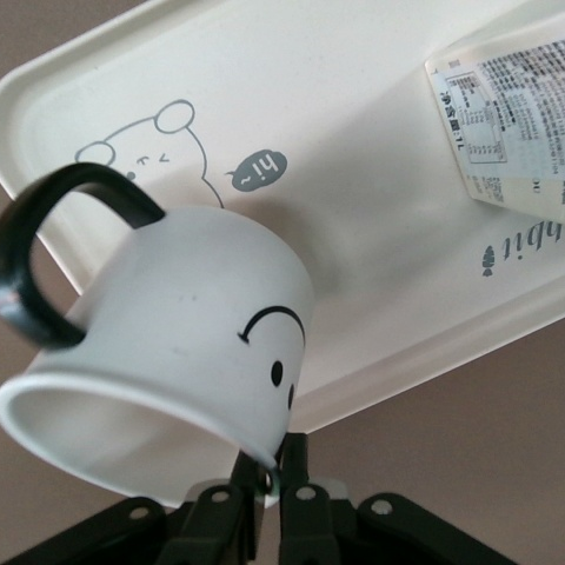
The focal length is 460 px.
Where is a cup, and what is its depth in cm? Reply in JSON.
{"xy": [166, 373], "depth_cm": 11.3}
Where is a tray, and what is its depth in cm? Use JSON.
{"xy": [290, 114], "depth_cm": 21.3}
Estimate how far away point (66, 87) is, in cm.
19.9
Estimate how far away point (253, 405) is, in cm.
12.7
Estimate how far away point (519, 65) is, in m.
0.15
